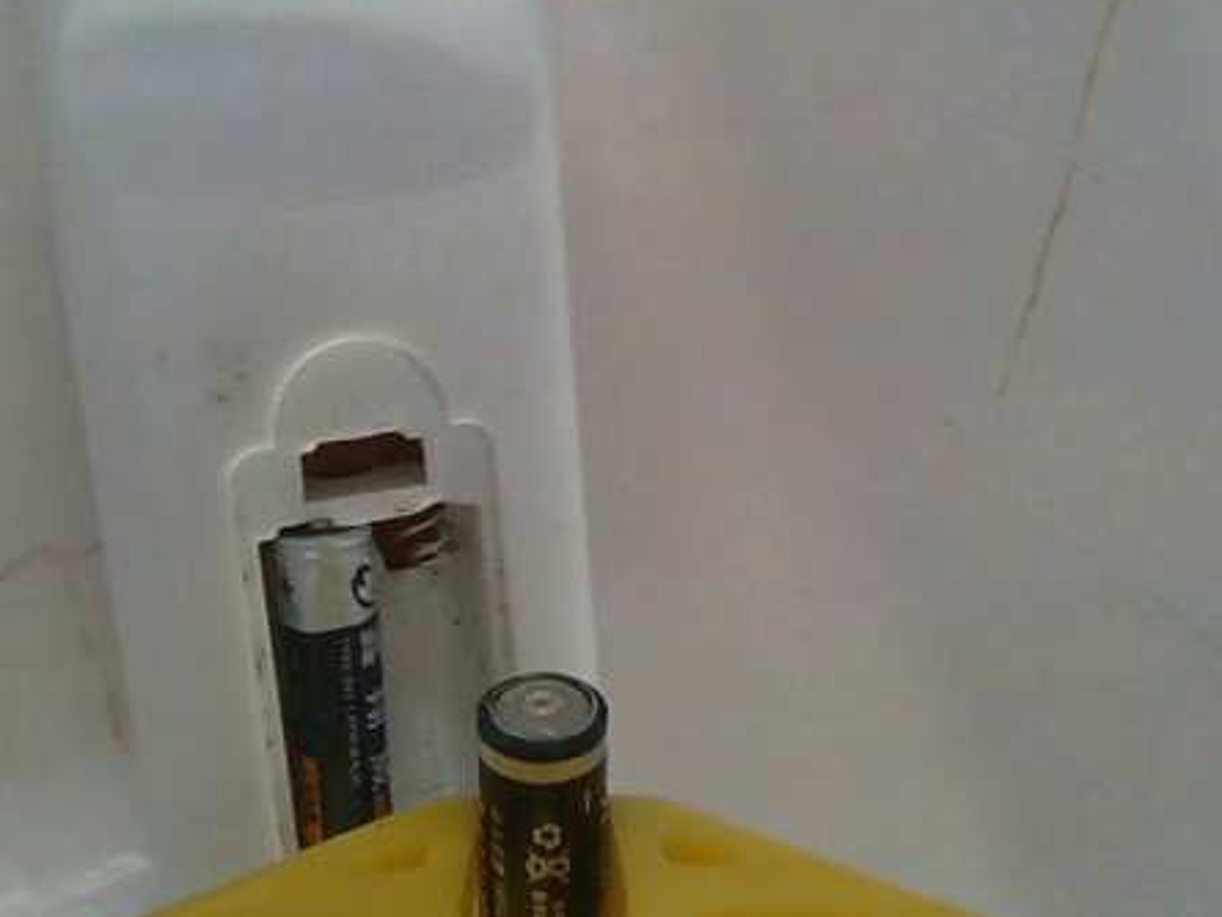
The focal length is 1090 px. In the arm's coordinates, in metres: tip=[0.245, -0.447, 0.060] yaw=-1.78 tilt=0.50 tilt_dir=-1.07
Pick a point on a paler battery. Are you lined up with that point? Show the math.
Paler battery: at (326, 612)
Spot straight below the gripper: (545, 850)
Gap right in the image ≈ -0.014 m
Gap up in the image ≈ 0.018 m
Image right, in the arm's axes = (cos(yaw), sin(yaw)) = (cos(-1.78), sin(-1.78)) = (-0.208, -0.978)
Image up, in the arm's axes = (-sin(yaw), cos(yaw)) = (0.978, -0.208)
Move = gap right × image right + gap up × image up = -0.014 × (-0.208, -0.978) + 0.018 × (0.978, -0.208) = (0.021, 0.010) m
Goal = tip + move = (0.245, -0.447) + (0.021, 0.010) = (0.266, -0.437) m
Distance to move = √(0.021² + 0.010²) = 0.023 m
Lined up (within 0.02 m)? 0.023 ≥ 0.02, so no
